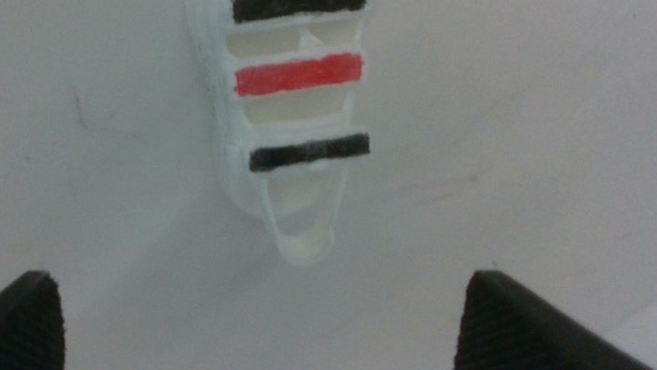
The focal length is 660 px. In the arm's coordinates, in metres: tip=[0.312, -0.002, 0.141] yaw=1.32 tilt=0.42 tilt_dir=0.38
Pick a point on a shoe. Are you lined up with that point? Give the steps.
Shoe: pixel (280, 65)
Going straight down, the gripper lands at: (157, 3)
Offset right in the picture ≈ 0.029 m
Offset up in the picture ≈ -0.004 m
Picture right, in the arm's axes = (cos(yaw), sin(yaw)) = (cos(1.32), sin(1.32)) = (0.248, 0.969)
Picture up, in the arm's axes = (-sin(yaw), cos(yaw)) = (-0.969, 0.248)
Move = offset right · picture right + offset up · picture up = 0.029 · (0.248, 0.969) + (-0.004) · (-0.969, 0.248) = (0.011, 0.027) m
New position = tip + move = (0.312, -0.002) + (0.011, 0.027) = (0.323, 0.025) m
Length of the move = √(0.011² + 0.027²) = 0.029 m
Lined up (within 0.02 m)? 0.029 ≥ 0.02, so no
